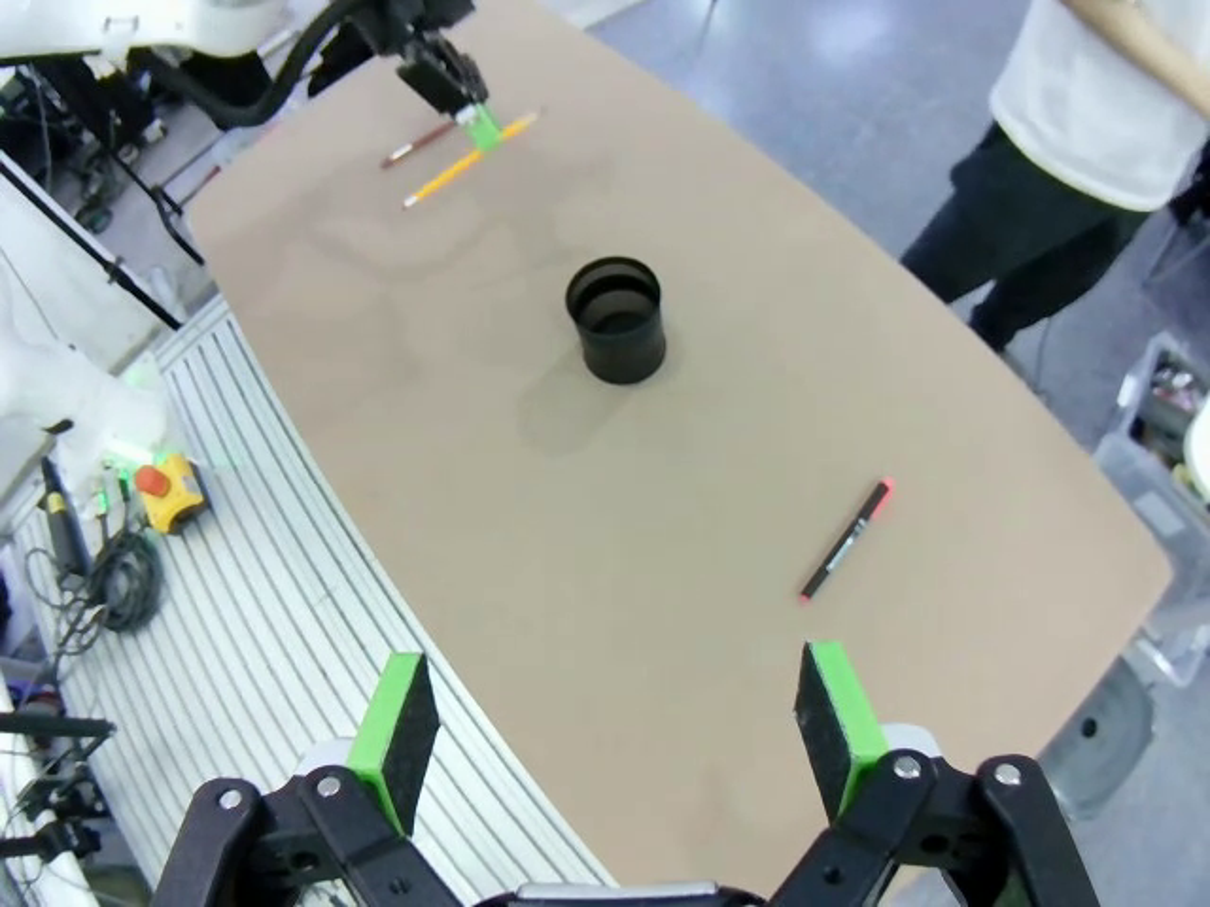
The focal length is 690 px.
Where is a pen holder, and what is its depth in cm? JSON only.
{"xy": [611, 291], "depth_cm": 61.9}
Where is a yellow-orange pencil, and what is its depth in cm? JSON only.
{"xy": [413, 199], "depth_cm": 72.4}
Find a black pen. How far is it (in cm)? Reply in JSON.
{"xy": [880, 496], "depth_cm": 58.3}
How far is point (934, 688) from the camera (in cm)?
53.4
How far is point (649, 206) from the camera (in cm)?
71.6
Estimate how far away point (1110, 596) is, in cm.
53.0
